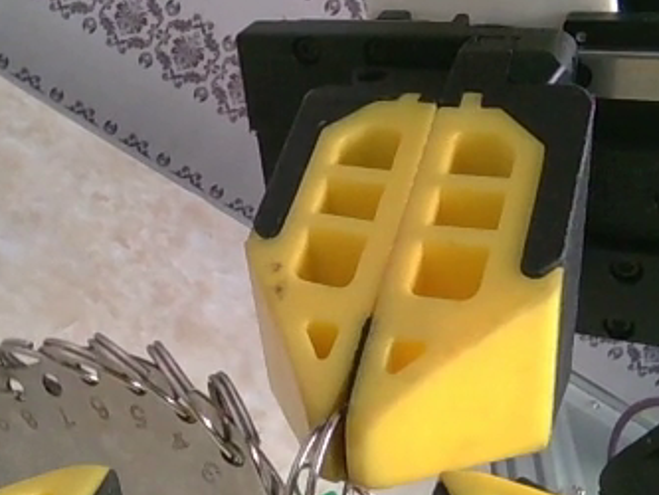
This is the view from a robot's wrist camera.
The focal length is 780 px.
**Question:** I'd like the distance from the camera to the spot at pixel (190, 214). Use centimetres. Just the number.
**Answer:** 63.0

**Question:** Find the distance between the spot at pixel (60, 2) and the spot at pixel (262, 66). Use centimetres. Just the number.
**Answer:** 58.9

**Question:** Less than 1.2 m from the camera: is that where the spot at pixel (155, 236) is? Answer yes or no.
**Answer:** Yes

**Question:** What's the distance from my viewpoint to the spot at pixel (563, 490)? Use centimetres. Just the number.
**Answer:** 62.8

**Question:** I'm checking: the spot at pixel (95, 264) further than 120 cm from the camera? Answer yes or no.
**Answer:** No

